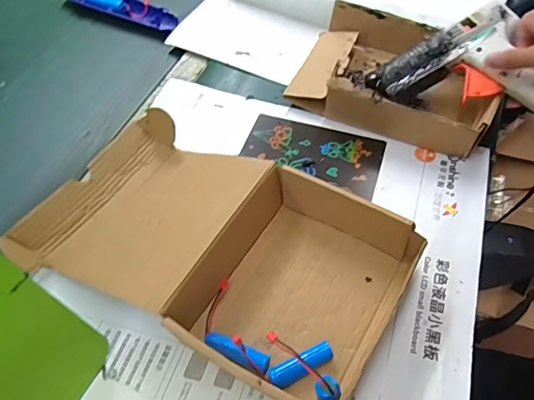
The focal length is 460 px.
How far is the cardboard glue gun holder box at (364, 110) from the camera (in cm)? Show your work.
Endpoints: (309, 53), (497, 113)
Physical span ≈ 22.6 cm
Span in the image = sqrt((497 - 309)^2 + (113 - 53)^2) = 197 px
Depth = focal length * physical span / span in the image = 460 * 22.6 / 197 = 52.8 cm
